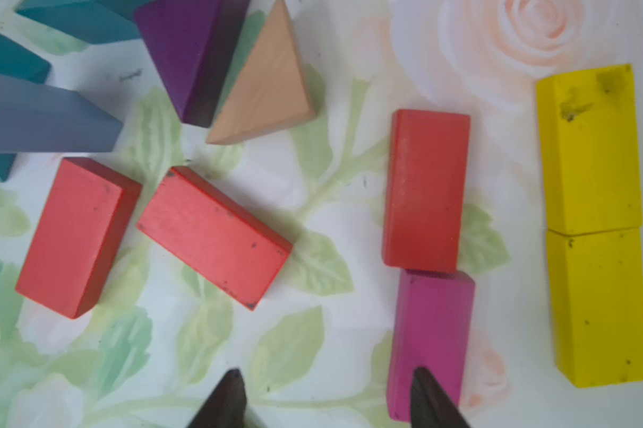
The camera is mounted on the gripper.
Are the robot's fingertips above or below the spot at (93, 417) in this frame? Above.
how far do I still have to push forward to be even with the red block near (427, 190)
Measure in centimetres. About 6.5cm.
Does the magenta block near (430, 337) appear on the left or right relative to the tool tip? Right.
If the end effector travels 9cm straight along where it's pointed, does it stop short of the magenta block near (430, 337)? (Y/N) N.
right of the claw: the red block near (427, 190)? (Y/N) Y.
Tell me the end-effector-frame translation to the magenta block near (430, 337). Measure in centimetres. Right: 4.3cm / down: 3.3cm / forward: 4.3cm.
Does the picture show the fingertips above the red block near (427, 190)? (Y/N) N.
